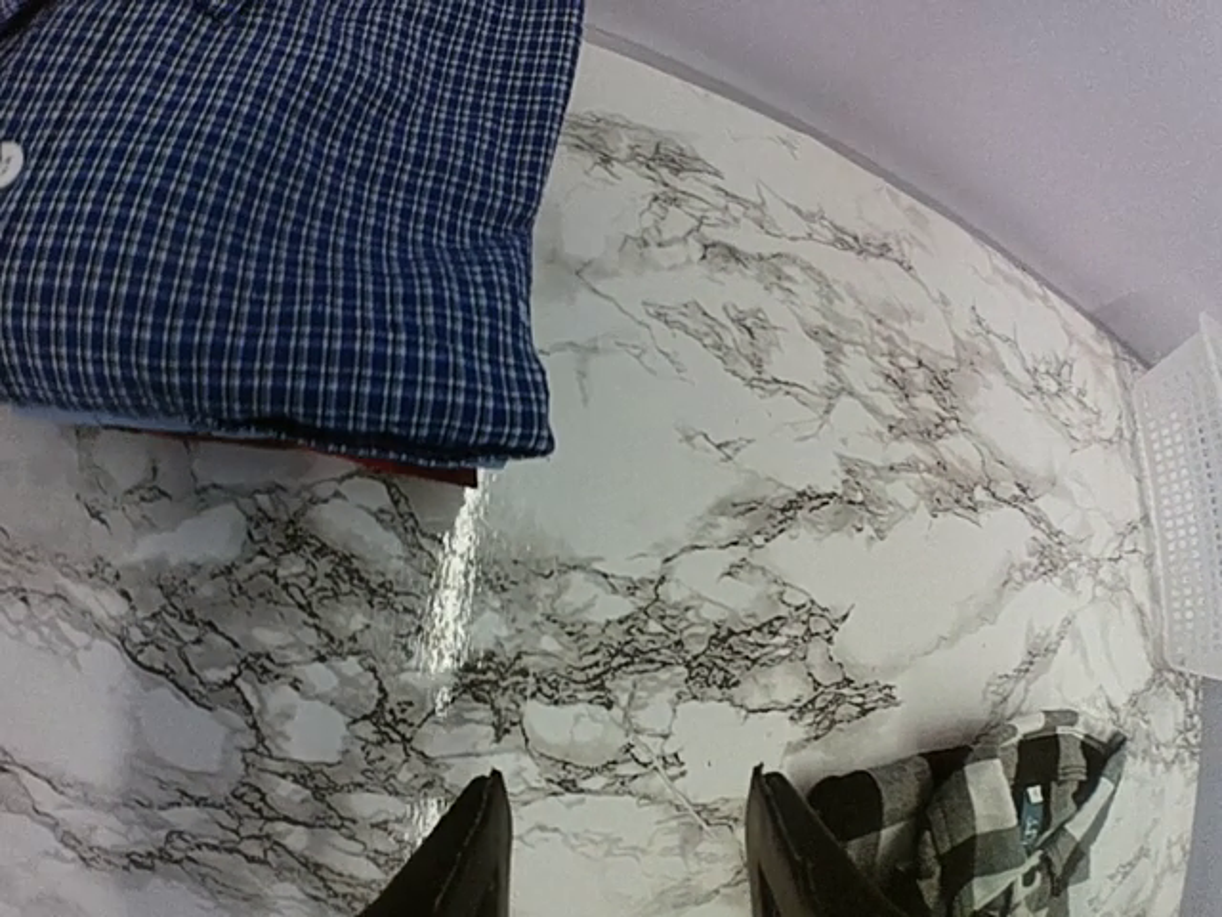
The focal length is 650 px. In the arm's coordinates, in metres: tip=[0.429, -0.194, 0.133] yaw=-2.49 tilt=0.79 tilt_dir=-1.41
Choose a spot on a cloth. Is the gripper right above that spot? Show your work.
Cloth: at (270, 209)
Spot straight below the gripper: (473, 714)
Gap right in the picture ≈ -0.073 m
Gap up in the picture ≈ 0.125 m
Picture right, in the arm's axes = (cos(yaw), sin(yaw)) = (cos(-2.49), sin(-2.49)) = (-0.795, -0.606)
Picture up, in the arm's axes = (-sin(yaw), cos(yaw)) = (0.606, -0.795)
Move = gap right · picture right + gap up · picture up = -0.073 · (-0.795, -0.606) + 0.125 · (0.606, -0.795) = (0.134, -0.055) m
Target = tip + move = (0.429, -0.194) + (0.134, -0.055) = (0.563, -0.249) m
Length of the move = √(0.134² + (-0.055)²) = 0.145 m
Lined up (within 0.02 m)? 0.145 ≥ 0.02, so no
